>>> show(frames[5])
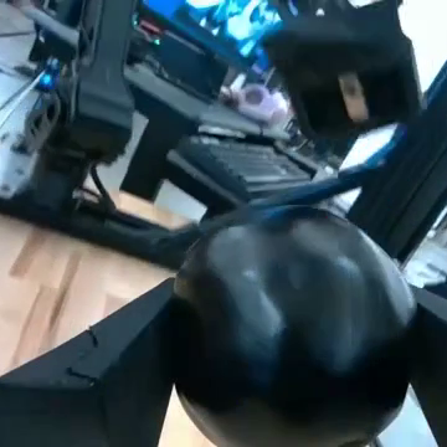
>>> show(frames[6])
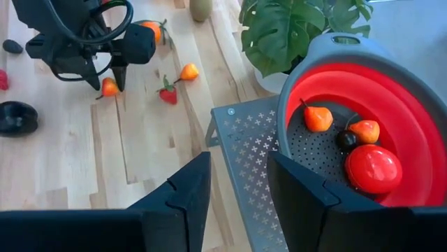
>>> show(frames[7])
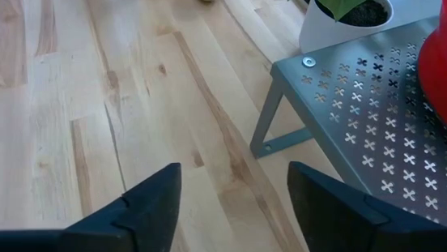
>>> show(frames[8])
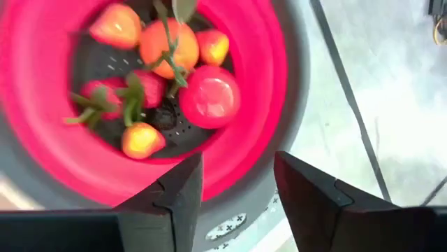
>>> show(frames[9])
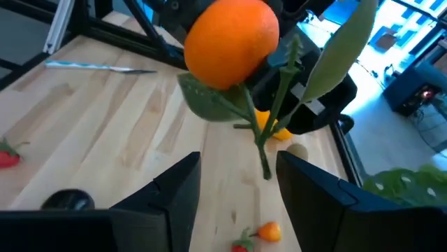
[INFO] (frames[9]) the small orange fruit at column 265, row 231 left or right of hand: right
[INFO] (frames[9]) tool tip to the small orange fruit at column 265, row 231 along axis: 18.3 centimetres
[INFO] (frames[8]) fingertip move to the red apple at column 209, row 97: 2.1 centimetres left, 1.1 centimetres up, 8.5 centimetres forward
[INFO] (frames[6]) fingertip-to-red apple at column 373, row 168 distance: 20.5 centimetres
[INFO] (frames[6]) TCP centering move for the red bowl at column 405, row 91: 20.0 centimetres right, 0.1 centimetres up
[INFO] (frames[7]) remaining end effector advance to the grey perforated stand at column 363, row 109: 6.6 centimetres
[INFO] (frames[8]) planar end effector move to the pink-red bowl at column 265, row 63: 2.6 centimetres right, 3.7 centimetres up
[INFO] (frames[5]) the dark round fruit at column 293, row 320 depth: 7.5 centimetres
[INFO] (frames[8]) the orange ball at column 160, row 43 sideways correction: 5.6 centimetres left
